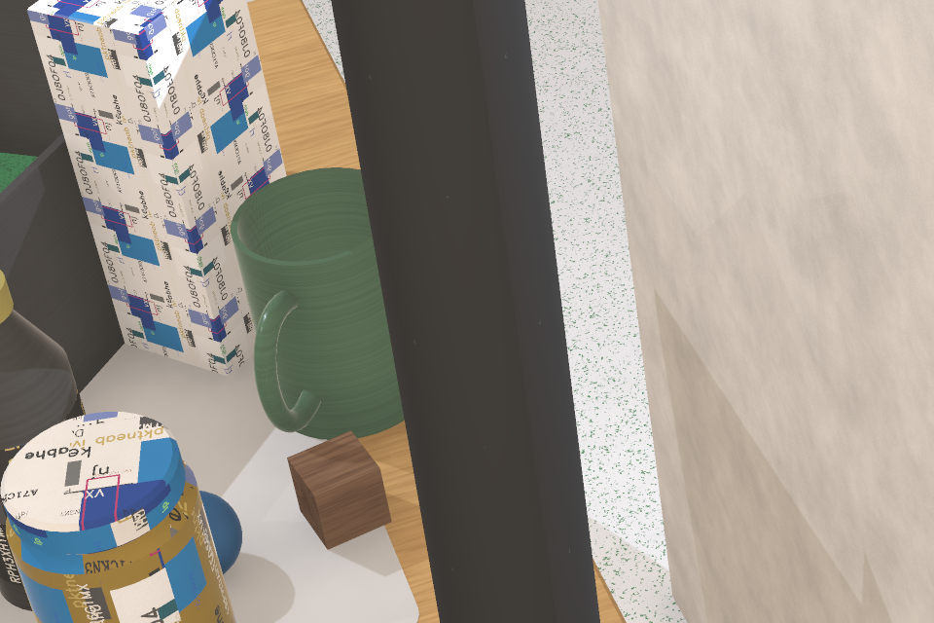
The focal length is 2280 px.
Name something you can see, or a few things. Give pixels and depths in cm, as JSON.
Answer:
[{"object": "jar", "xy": [112, 526], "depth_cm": 80.9}, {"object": "box", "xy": [164, 160], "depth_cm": 102.6}]

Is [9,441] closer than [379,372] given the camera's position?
Yes

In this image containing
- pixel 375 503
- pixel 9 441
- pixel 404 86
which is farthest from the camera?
pixel 375 503

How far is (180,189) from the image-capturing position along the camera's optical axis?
1.033 meters

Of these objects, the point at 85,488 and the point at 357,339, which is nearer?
the point at 85,488

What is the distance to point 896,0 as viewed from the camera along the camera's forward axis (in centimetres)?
98.0

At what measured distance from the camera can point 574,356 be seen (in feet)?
6.798

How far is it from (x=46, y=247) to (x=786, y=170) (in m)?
0.392

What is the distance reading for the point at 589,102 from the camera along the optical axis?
7.941 feet

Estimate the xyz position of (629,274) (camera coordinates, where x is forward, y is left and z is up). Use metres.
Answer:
(2.162, -0.155, 0.036)

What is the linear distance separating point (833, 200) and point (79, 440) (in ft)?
1.479

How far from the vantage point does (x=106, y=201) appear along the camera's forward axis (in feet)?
3.512

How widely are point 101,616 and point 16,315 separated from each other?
0.511 ft

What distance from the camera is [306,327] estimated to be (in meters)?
1.009

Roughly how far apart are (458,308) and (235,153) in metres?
0.561

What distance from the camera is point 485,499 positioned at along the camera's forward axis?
1.795ft

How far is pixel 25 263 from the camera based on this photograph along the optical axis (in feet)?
3.446

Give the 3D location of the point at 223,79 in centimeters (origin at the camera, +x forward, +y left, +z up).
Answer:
(104.1, 11.1, 10.6)
